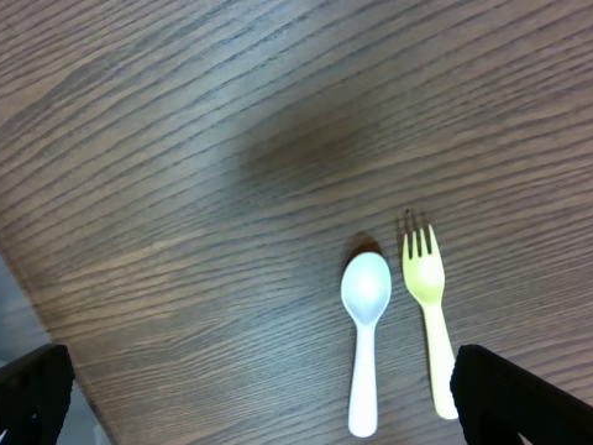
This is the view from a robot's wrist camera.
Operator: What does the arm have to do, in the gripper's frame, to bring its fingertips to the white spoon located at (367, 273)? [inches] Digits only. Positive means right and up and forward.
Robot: [+2.8, -2.6, +5.9]
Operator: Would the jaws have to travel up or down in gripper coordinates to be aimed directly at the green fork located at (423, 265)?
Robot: down
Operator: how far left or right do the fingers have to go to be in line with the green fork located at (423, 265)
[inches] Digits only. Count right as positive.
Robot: +4.2
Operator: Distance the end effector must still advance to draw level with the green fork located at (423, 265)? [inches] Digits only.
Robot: 6.0
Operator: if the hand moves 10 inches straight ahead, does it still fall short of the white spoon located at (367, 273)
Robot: no
